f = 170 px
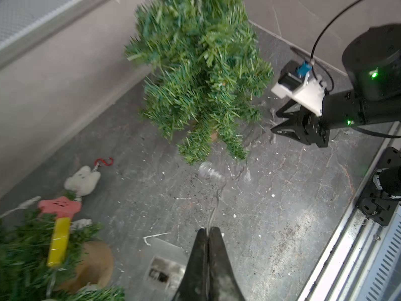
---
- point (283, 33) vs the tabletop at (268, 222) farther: Point (283, 33).
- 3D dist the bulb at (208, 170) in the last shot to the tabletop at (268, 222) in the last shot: 19.4 cm.
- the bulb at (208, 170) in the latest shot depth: 47.1 cm.
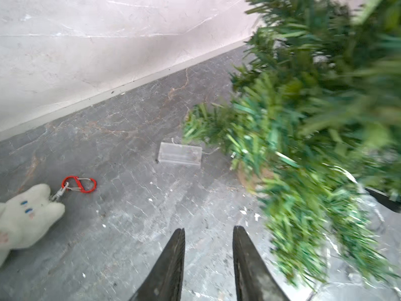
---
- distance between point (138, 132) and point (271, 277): 32.5 cm.
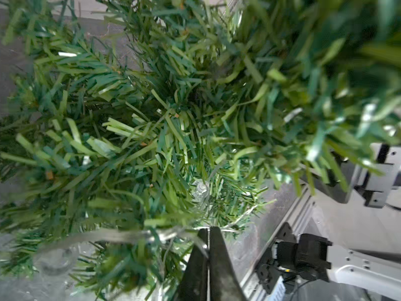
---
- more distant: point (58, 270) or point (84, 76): Point (58, 270).
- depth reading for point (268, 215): 53.9 cm.
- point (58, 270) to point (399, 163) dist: 44.3 cm.
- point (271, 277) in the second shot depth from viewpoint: 6.6 cm.
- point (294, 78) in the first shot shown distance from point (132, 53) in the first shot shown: 23.9 cm.
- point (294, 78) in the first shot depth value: 24.7 cm.
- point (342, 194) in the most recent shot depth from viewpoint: 15.6 cm.
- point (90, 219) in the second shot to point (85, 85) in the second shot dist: 25.5 cm.
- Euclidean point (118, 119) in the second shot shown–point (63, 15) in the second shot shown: 16.7 cm.
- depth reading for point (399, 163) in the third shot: 14.1 cm.
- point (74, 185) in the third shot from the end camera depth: 45.1 cm.
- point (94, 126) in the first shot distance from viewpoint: 55.1 cm.
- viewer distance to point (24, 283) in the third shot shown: 25.5 cm.
